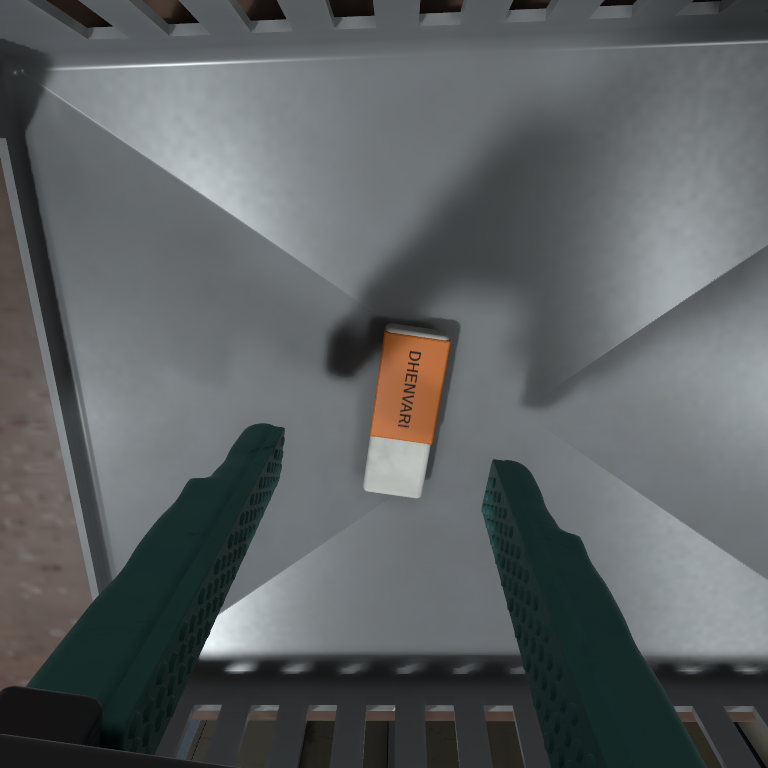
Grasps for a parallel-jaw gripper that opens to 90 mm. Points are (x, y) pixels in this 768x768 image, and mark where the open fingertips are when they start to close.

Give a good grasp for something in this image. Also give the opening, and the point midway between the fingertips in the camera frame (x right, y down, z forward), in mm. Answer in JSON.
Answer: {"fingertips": [[342, 400], [466, 417]], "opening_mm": 46, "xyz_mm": [8, 9, 207]}

